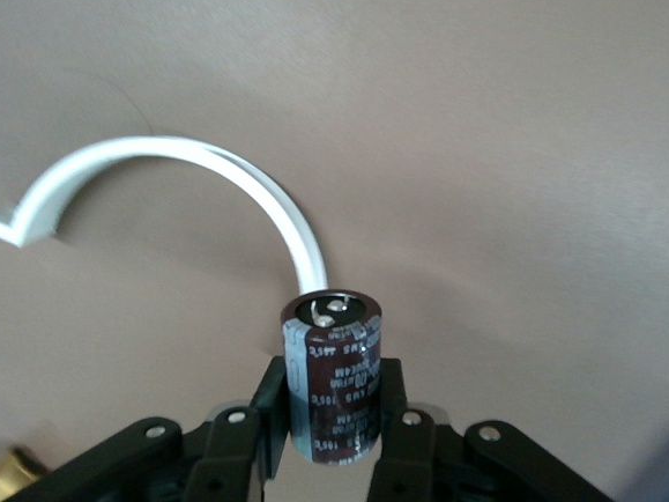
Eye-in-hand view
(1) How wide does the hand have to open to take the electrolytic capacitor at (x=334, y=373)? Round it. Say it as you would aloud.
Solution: three centimetres
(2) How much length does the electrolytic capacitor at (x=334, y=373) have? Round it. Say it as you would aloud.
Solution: five centimetres
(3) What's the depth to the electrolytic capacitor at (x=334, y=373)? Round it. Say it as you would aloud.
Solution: thirteen centimetres
